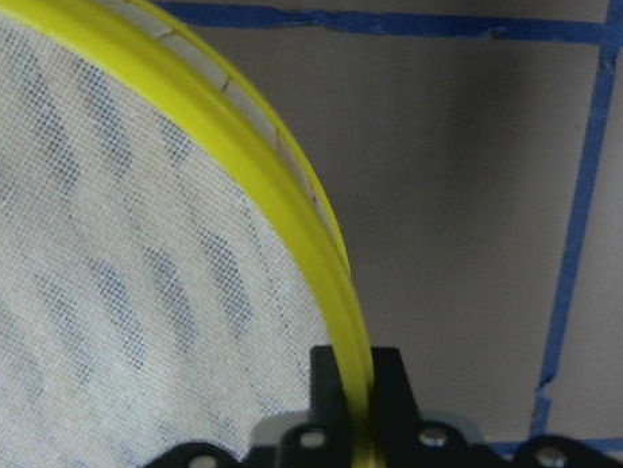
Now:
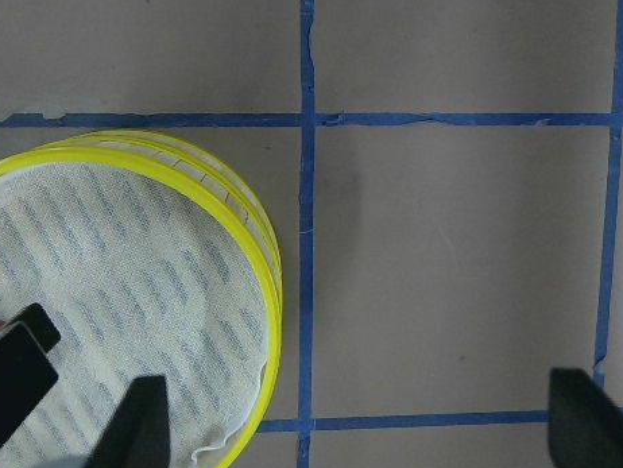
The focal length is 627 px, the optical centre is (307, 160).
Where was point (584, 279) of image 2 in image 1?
[535, 274]
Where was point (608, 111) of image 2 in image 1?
[601, 20]
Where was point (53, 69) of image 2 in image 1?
out of view
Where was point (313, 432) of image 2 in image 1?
hidden
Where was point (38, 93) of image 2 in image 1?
out of view
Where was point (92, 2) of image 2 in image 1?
out of view
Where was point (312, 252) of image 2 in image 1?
hidden
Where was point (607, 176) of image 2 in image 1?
[587, 122]
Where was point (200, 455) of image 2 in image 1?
out of view
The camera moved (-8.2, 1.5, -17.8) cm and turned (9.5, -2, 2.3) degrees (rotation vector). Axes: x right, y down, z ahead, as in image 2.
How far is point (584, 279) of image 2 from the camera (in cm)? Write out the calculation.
Match in image 1: (535, 274)
Lens distortion: small
Without the rotation = (535, 274) rotated by (-9.5, 2, -2.3) degrees = (578, 378)
Disparity in y = 378 − 279 = 99 px
Pixels from centre = 378 − 160 = 218 px
Depth = (focal length × move down − pixels from centre × move ahead) / disparity = (627 × 1.5 − 218 × (-17.8)) / 99 = (940.5 − (-3880.4)) / 99 = 4820.9 / 99 = 48.7 cm
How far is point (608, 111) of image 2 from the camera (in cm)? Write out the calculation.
Match in image 1: (601, 20)
Lens distortion: small
Without the rotation = (601, 20) rotated by (-9.5, 2, -2.3) degrees = (617, 113)
Disparity in x = 617 − 608 = 9 px, too small to triangulate
Depth ≈ 47.3 cm
